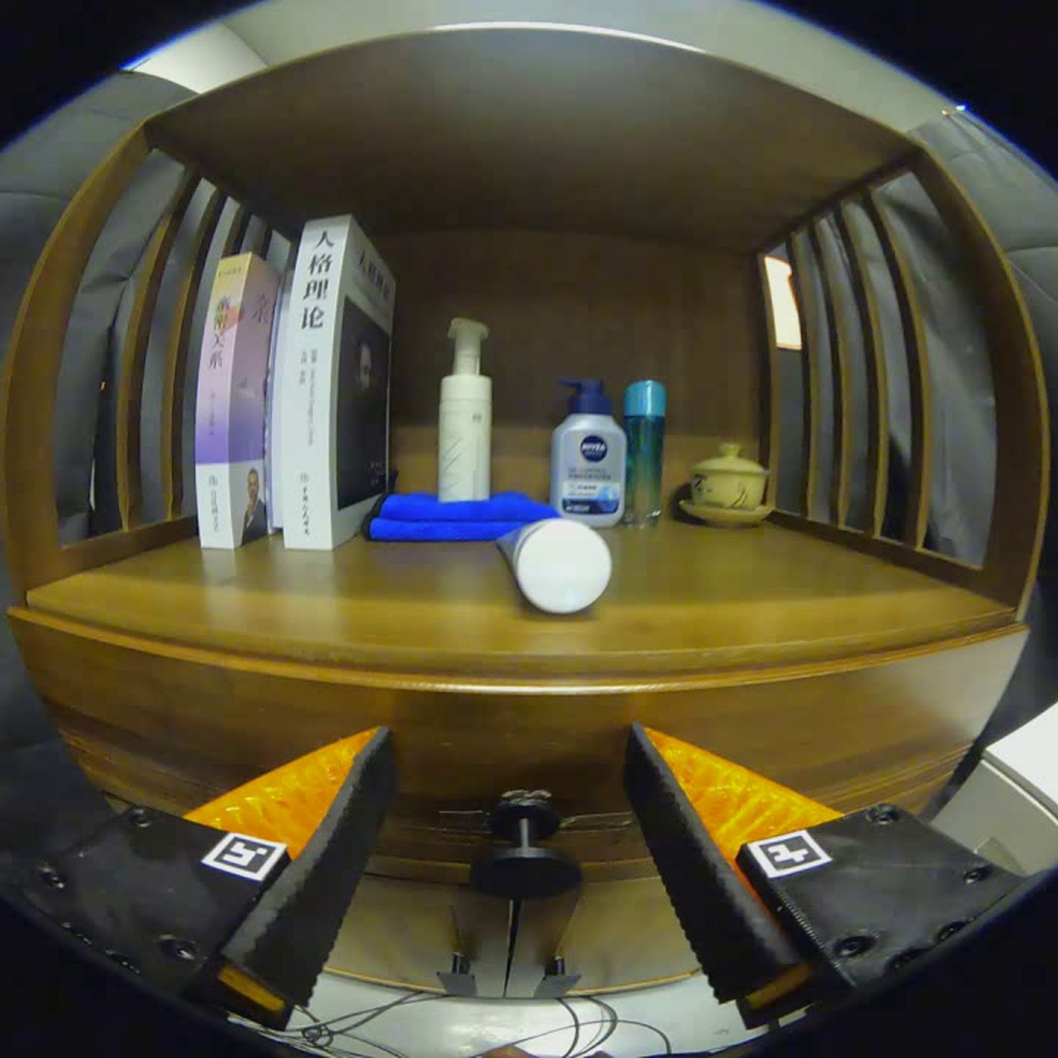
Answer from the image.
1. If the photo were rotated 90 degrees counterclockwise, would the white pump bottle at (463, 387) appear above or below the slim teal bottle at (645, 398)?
below
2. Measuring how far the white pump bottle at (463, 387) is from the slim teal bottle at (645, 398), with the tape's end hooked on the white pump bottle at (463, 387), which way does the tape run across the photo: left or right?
right
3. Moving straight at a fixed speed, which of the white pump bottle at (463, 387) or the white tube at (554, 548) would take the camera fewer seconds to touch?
the white tube
